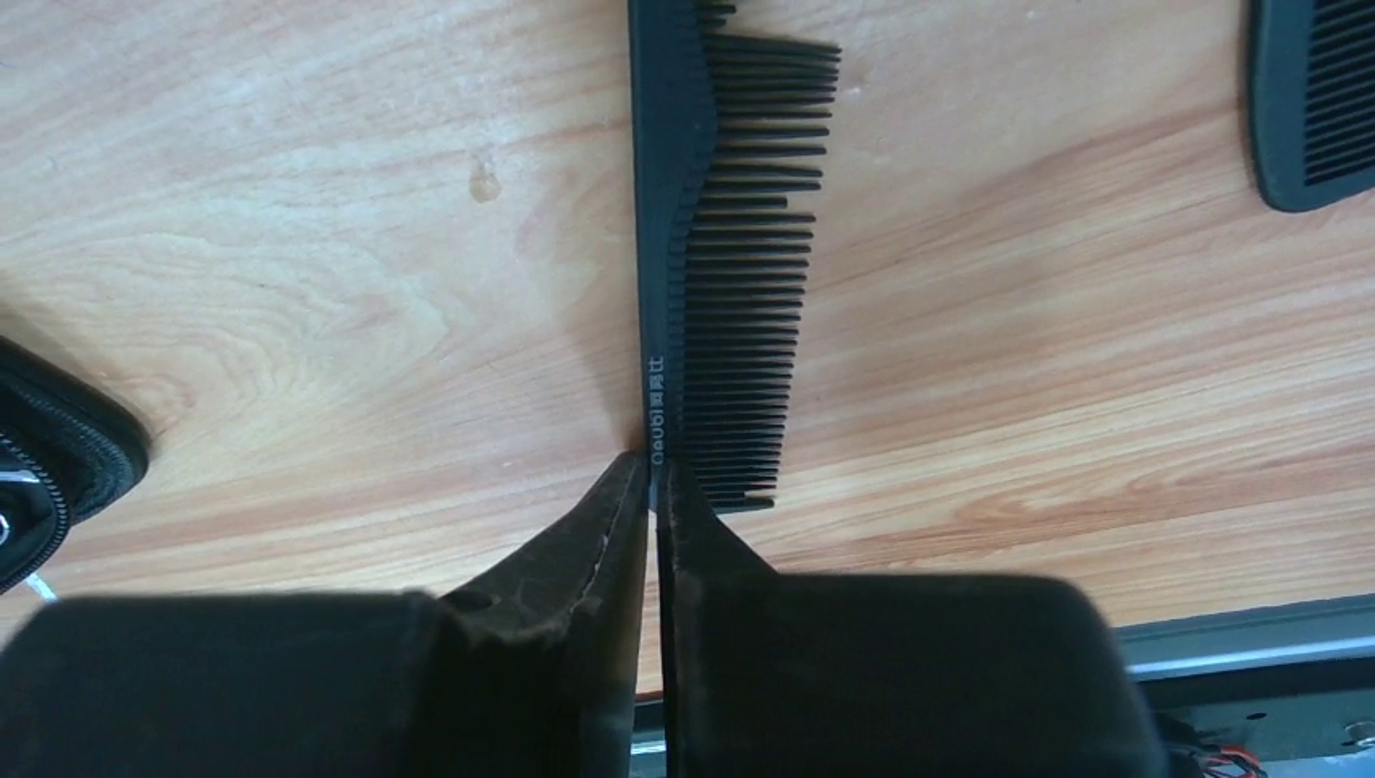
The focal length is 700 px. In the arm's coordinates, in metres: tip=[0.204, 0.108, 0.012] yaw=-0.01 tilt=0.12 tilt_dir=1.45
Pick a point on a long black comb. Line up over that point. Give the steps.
Long black comb: pixel (732, 89)
Going straight down, the gripper lands at: (652, 461)
Offset right in the picture ≈ 0.014 m
Offset up in the picture ≈ 0.079 m
Picture right, in the arm's axes = (cos(yaw), sin(yaw)) = (cos(-0.01), sin(-0.01)) = (1.000, -0.010)
Picture up, in the arm's axes = (-sin(yaw), cos(yaw)) = (0.010, 1.000)
Move = offset right * picture right + offset up * picture up = 0.014 * (1.000, -0.010) + 0.079 * (0.010, 1.000) = (0.015, 0.079) m
Target = tip + move = (0.204, 0.108) + (0.015, 0.079) = (0.219, 0.187) m
Length of the move = sqrt(0.015^2 + 0.079^2) = 0.080 m
Lined up already (within 0.02 m)? 0.080 >= 0.02, so no
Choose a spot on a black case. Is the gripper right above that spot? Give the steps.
Black case: pixel (73, 441)
Going straight down, the gripper lands at: (652, 461)
Offset right in the picture ≈ -0.109 m
Offset up in the picture ≈ 0.019 m
Picture right, in the arm's axes = (cos(yaw), sin(yaw)) = (cos(-0.01), sin(-0.01)) = (1.000, -0.010)
Picture up, in the arm's axes = (-sin(yaw), cos(yaw)) = (0.010, 1.000)
Move = offset right * picture right + offset up * picture up = -0.109 * (1.000, -0.010) + 0.019 * (0.010, 1.000) = (-0.109, 0.020) m
Target = tip + move = (0.204, 0.108) + (-0.109, 0.020) = (0.095, 0.128) m
Length of the move = sqrt((-0.109)^2 + 0.020^2) = 0.111 m
Lined up (within 0.02 m)? 0.111 >= 0.02, so no
